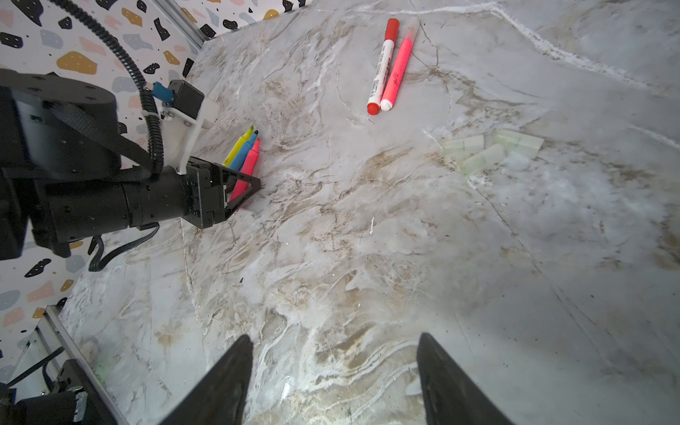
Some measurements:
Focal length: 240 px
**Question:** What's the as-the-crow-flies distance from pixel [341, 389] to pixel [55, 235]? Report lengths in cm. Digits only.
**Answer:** 27.3

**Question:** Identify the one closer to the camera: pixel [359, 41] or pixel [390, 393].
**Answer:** pixel [390, 393]

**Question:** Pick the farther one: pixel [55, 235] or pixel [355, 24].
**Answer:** pixel [355, 24]

